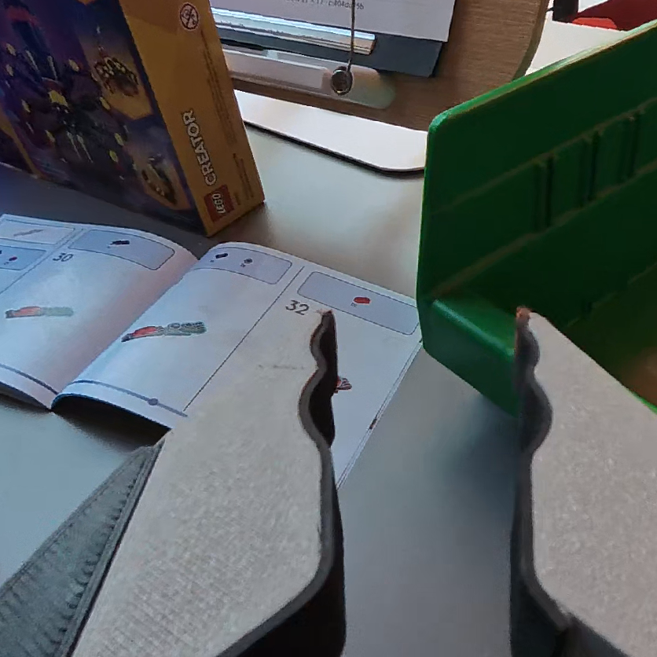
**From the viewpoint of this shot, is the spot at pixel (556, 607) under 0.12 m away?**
Yes.

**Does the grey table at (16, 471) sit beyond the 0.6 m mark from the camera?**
No.

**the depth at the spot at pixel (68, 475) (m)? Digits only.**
0.243

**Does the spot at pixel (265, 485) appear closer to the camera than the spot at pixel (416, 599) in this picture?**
Yes.

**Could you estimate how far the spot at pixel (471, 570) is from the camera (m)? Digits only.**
0.181

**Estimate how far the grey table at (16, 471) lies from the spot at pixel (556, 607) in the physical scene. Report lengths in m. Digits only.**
0.229

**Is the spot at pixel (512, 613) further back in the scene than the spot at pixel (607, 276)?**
No.

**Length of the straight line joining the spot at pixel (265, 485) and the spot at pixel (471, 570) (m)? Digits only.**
0.119

